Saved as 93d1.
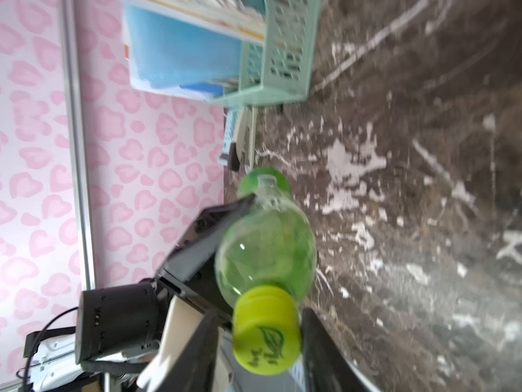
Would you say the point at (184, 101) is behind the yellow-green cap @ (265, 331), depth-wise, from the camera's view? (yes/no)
Yes.
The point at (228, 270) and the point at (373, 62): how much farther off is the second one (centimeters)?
14.3
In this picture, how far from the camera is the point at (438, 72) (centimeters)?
21.7
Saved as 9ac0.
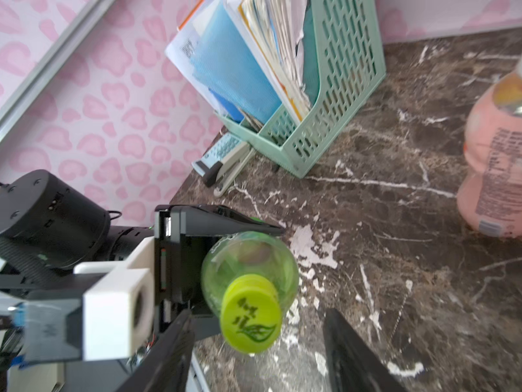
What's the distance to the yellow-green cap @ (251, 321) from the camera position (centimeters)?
10.0
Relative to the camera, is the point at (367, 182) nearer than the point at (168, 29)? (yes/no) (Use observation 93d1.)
Yes.
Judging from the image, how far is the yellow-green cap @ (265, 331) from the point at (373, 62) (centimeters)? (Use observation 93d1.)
30.7
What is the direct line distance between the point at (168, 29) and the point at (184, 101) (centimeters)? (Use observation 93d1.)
35.3
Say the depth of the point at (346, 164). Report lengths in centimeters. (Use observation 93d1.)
31.3
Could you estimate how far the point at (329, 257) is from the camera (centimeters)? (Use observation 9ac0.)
34.2
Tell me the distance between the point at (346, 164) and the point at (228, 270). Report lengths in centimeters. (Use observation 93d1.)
24.6
